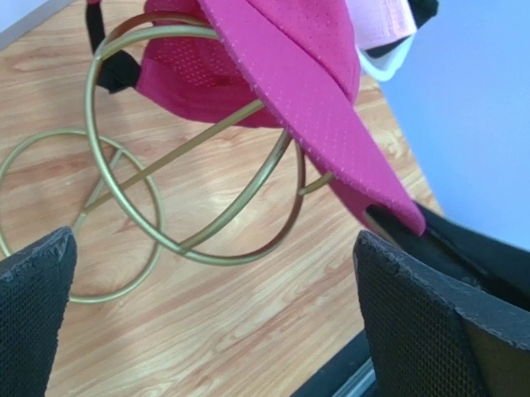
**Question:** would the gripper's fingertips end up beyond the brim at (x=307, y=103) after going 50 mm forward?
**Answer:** Nope

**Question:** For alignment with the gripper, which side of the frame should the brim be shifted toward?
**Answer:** Left

